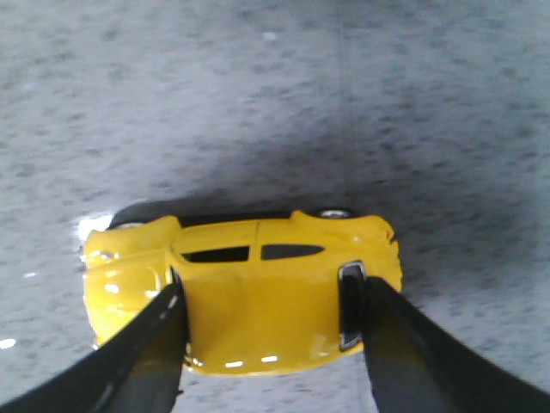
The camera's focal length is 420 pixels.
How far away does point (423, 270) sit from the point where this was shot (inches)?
5.9 inches.
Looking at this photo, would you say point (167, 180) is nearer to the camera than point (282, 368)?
No.
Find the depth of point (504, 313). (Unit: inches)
6.0 inches.
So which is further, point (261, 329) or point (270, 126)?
Point (270, 126).
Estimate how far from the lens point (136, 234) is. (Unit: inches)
4.9 inches.
